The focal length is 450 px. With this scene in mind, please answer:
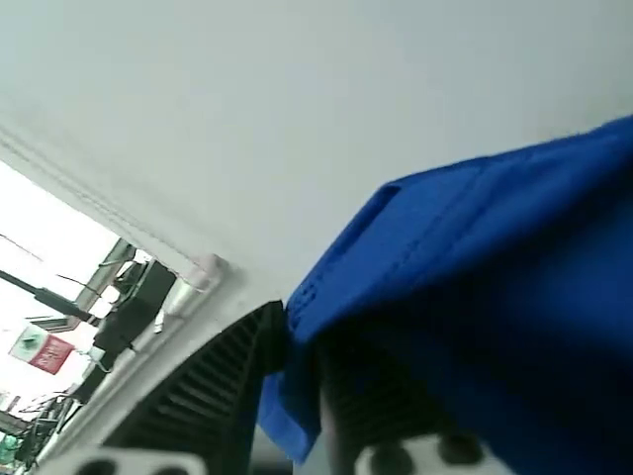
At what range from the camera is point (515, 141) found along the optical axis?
0.52m

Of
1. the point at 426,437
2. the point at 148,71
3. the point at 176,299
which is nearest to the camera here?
the point at 426,437

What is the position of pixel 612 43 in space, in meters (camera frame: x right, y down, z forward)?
(0.307, -0.201, 0.458)

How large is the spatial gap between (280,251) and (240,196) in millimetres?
100

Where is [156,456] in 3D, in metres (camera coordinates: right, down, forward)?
(-0.026, 0.037, 0.075)

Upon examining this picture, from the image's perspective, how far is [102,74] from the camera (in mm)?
582

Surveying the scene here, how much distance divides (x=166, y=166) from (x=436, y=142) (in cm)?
36.8

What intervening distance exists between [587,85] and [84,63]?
0.60 meters

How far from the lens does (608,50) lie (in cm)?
46.2

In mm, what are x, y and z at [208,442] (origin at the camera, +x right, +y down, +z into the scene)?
(-19, 37, 81)

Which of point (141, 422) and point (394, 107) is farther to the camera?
point (394, 107)

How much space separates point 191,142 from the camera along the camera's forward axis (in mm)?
604

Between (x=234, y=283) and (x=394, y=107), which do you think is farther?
(x=234, y=283)

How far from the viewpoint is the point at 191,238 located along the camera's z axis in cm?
68.2

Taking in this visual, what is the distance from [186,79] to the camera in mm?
560

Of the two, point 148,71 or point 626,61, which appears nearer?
point 626,61

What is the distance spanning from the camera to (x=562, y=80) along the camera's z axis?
19.05 inches

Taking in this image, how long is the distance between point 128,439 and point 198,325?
0.71 m

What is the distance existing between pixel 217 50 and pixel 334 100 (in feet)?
0.50

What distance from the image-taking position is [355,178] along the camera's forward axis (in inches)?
22.84

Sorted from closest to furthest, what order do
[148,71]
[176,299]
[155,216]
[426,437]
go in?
[426,437]
[148,71]
[155,216]
[176,299]

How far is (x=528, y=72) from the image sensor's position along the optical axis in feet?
1.59

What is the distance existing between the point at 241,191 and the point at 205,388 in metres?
0.54
